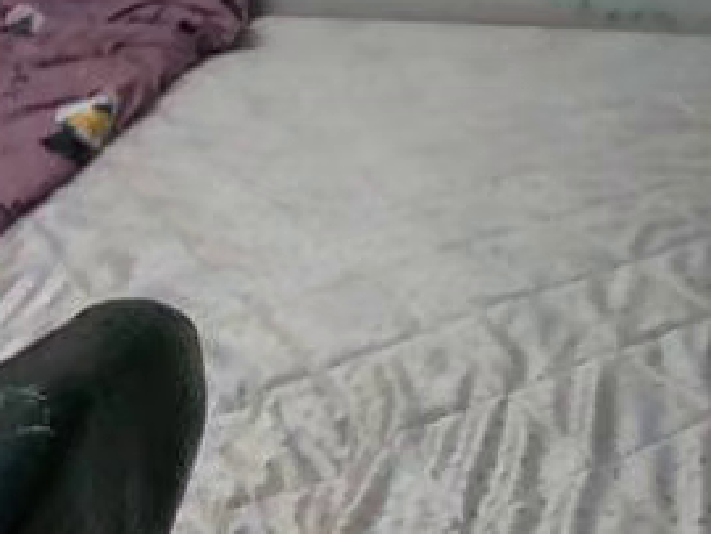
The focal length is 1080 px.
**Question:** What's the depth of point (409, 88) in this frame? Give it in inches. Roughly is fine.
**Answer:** 46 in

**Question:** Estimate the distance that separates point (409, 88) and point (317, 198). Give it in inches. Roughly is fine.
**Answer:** 10 in

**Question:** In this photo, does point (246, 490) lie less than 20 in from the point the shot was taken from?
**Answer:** no

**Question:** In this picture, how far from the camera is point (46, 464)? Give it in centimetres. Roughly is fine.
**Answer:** 7 cm

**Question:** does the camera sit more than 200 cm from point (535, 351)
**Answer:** no

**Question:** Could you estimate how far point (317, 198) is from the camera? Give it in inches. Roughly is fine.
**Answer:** 38 in

